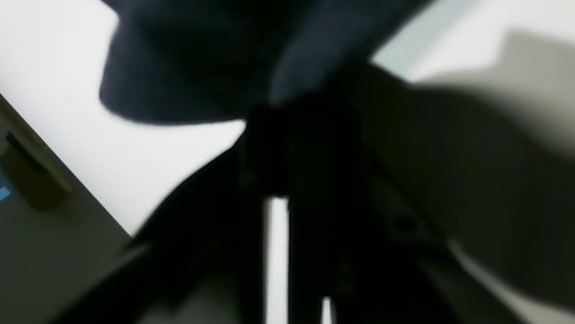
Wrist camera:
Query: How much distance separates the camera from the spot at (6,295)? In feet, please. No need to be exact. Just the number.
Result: 7
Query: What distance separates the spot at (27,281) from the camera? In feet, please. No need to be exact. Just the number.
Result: 7
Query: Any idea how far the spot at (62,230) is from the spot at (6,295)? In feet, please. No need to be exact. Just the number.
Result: 1
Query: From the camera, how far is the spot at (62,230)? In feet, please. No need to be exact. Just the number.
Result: 7
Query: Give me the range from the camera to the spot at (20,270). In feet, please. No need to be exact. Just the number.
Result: 7
